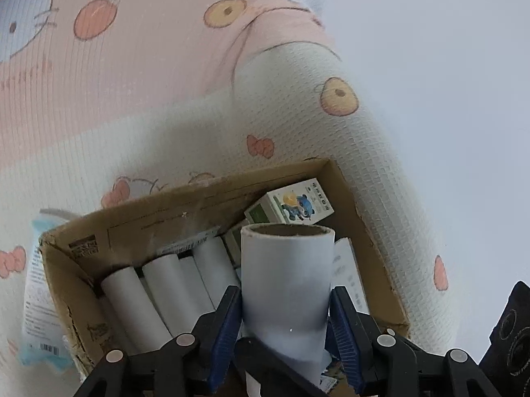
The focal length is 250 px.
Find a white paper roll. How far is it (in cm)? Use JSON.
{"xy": [286, 279], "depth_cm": 10.0}
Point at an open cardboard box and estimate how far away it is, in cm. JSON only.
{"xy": [370, 242], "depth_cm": 28.5}
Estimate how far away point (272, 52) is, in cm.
28.6
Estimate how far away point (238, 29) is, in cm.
29.7
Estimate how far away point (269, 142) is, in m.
0.349
